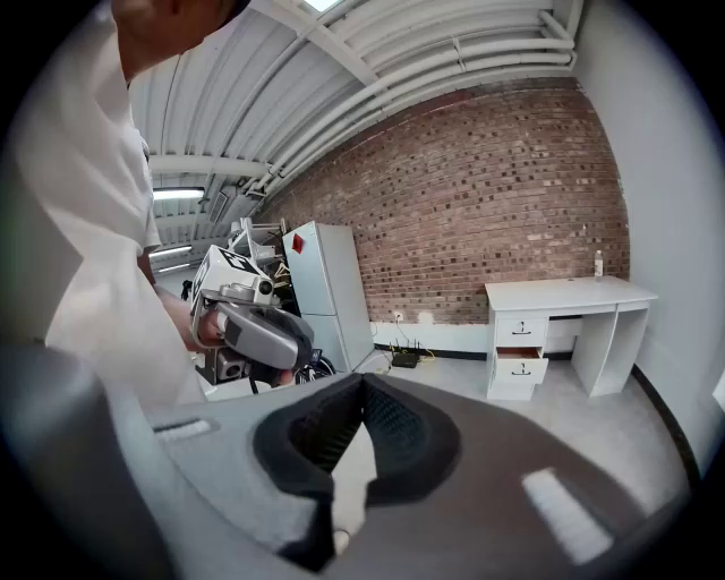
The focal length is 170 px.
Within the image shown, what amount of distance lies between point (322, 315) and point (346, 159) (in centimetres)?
180.0

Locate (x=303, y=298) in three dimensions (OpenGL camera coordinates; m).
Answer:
(-0.634, -0.112, -1.725)

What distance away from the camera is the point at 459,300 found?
147.6 cm

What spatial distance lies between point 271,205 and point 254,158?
91.1 centimetres

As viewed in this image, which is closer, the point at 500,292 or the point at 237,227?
the point at 500,292

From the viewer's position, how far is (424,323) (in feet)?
5.647

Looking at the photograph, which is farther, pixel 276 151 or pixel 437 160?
pixel 276 151

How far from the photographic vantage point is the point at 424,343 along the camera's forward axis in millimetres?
1730

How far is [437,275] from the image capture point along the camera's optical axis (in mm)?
1538

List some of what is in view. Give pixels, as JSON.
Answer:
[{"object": "drawer", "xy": [521, 364]}]

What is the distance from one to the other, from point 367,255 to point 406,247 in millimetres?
455

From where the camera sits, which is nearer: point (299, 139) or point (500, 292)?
point (500, 292)

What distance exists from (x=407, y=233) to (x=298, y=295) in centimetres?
127.9

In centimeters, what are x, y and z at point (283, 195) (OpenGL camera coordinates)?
(-131.4, 152.0, -245.8)

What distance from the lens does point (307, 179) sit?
2.111 meters

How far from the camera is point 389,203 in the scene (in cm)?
160.9

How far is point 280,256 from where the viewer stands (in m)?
2.428

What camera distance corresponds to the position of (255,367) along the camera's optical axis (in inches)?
6.01
